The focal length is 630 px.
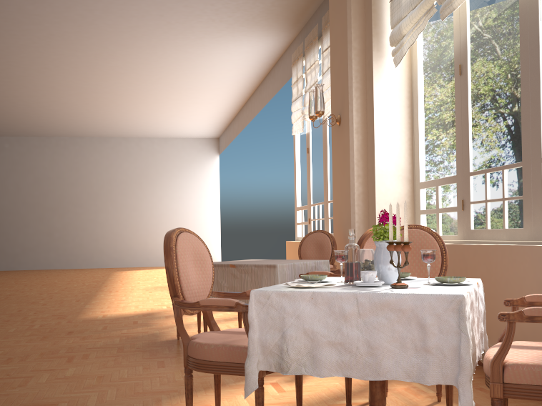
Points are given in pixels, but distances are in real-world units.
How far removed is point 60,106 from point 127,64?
4127 mm

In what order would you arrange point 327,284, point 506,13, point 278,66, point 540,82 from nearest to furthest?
1. point 327,284
2. point 540,82
3. point 506,13
4. point 278,66

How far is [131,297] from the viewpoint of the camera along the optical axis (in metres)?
9.34

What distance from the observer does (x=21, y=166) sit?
18.8 m

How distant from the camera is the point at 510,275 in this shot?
387 cm

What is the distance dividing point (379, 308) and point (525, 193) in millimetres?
2188

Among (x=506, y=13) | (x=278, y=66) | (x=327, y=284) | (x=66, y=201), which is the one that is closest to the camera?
(x=327, y=284)

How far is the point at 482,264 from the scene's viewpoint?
4.19m

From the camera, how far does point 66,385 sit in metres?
3.74

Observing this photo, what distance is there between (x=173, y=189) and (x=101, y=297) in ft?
34.1

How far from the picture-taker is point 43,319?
6.88m

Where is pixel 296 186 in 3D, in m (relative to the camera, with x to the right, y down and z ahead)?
(0.38, -0.24, 9.74)

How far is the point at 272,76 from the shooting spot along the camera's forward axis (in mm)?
11873

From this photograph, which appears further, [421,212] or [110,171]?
[110,171]

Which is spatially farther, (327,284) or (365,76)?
(365,76)

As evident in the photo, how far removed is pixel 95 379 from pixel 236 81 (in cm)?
966

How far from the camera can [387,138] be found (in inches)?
219

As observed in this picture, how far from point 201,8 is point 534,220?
6.14m

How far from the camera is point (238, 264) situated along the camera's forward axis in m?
4.74

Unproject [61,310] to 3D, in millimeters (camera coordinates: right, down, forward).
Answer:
(-2623, 1343, 7765)

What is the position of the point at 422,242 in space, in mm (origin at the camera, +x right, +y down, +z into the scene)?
(810, 214, 3420)

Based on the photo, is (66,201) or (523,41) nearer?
(523,41)

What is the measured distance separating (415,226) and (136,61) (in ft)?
28.7
